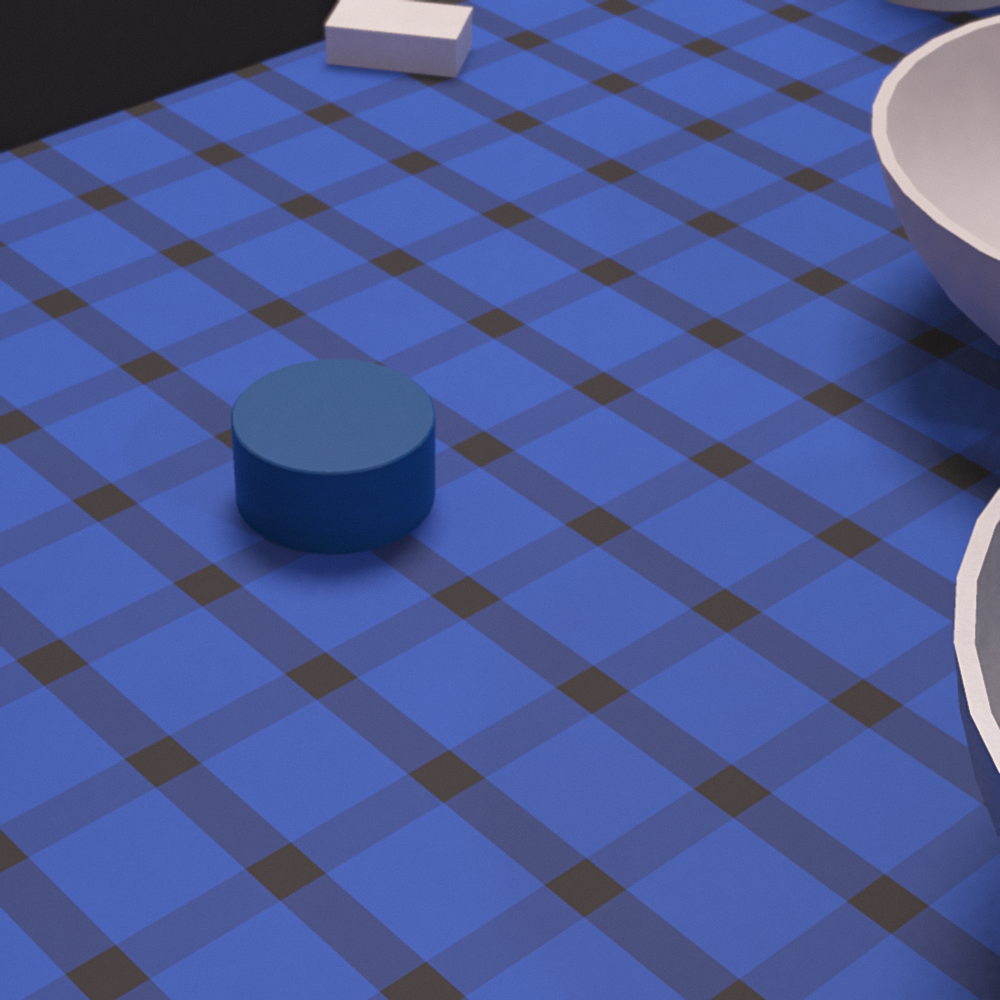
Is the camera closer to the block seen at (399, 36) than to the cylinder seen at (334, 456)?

No.

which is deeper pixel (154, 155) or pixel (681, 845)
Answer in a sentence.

It would be pixel (154, 155).

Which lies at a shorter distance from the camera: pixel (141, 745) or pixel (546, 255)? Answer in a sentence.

Pretty sure it's pixel (141, 745).

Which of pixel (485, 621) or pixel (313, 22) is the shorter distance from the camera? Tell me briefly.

Pixel (485, 621), by the look of it.

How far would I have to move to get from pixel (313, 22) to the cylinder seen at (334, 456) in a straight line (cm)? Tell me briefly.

~48.7 cm

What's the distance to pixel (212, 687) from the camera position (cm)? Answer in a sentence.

It's roughly 42.2 cm from the lens.

